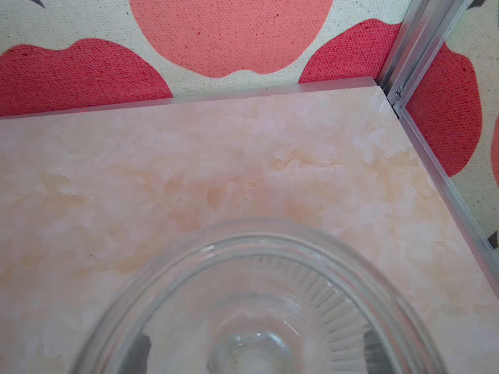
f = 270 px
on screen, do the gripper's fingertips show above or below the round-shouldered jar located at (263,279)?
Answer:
below
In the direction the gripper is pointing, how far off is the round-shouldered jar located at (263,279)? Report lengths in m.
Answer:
0.080
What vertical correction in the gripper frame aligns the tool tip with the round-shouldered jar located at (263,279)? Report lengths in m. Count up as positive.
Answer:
-0.059
